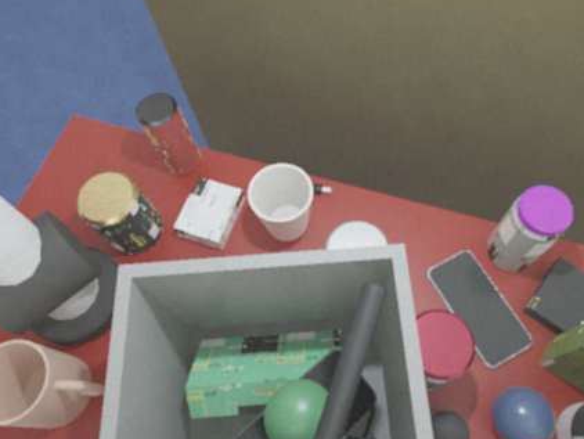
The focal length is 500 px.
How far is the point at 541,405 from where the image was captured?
0.529 metres

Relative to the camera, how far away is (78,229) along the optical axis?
0.736 meters

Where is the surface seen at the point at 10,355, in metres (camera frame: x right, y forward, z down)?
(-0.318, 0.594, 0.154)

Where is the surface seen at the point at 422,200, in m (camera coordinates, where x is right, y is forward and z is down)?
(0.337, 1.261, -0.049)

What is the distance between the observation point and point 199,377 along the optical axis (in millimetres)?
554

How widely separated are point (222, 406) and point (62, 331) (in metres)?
0.234

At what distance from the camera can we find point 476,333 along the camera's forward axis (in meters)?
0.618

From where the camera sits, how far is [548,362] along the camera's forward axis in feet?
1.897

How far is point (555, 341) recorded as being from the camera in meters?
0.589

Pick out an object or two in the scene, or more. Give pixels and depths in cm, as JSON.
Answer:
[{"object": "cup", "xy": [281, 200], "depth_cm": 70.5}]

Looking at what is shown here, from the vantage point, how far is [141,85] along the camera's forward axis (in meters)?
1.708

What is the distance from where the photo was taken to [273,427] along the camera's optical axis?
44.3cm
